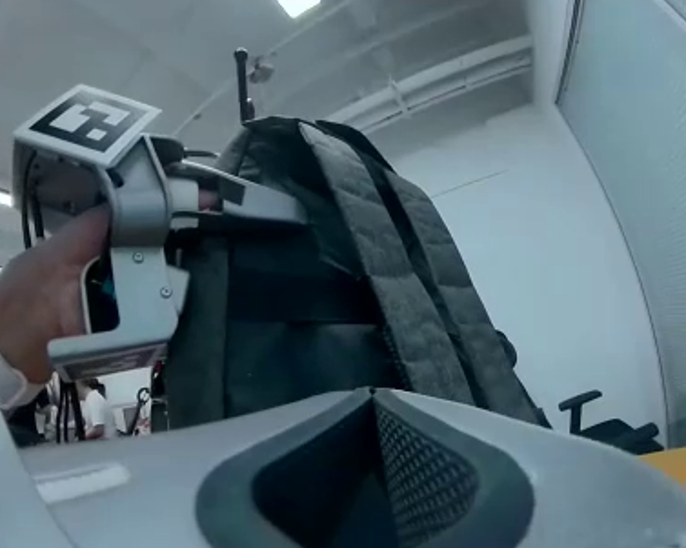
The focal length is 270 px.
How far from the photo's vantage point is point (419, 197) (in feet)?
1.17

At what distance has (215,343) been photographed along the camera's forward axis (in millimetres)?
150

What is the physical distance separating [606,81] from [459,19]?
1.25 m

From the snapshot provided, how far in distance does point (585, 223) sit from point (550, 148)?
591mm

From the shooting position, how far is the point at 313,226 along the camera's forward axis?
21.7 centimetres

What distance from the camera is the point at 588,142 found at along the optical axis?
1136 millimetres

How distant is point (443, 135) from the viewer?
6.437ft

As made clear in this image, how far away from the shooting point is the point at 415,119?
2087mm

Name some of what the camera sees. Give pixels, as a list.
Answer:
- shoulder straps (417, 255)

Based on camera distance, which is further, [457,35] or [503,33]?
[457,35]

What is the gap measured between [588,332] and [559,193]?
2.939 feet

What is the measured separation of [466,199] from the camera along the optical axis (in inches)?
70.88

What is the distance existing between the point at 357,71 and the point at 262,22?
85.7 cm

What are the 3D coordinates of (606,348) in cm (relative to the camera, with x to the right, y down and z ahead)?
(149.3, 45.7, 114.6)

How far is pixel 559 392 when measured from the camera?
128.3 centimetres

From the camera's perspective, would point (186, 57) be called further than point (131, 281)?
Yes

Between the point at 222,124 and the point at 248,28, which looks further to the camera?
the point at 222,124

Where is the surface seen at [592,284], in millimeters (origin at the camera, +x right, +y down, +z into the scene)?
(1456, 84, 1244)
